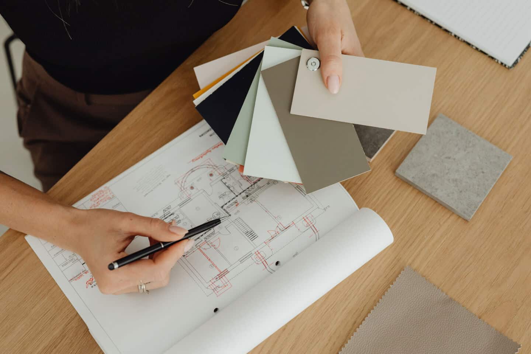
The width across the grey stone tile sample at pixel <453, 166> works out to 104mm.
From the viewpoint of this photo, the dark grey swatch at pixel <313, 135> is 557mm away.
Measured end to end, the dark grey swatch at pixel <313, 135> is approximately 142mm.
